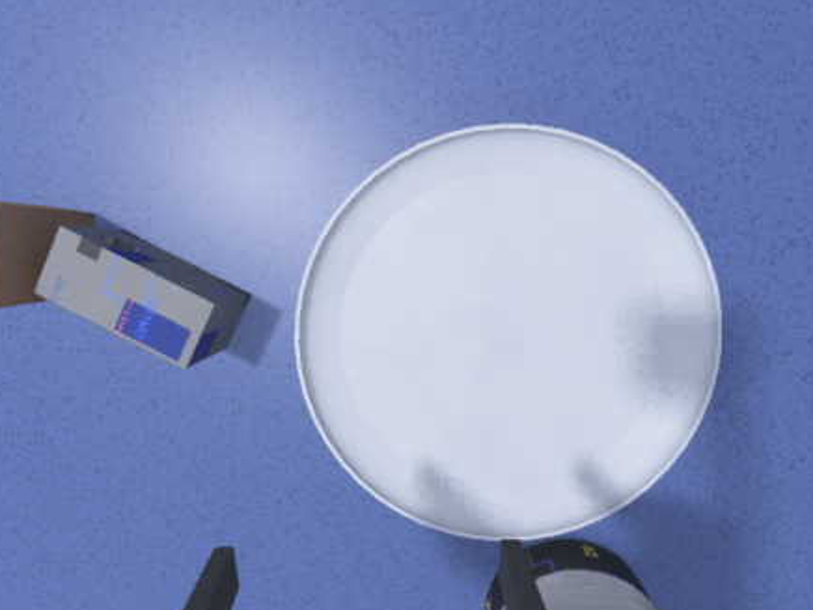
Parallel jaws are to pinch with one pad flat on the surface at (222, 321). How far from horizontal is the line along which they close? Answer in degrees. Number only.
0
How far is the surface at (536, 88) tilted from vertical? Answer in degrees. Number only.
90
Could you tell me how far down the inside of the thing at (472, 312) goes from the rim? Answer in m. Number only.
0.013
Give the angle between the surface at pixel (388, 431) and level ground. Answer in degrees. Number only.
1
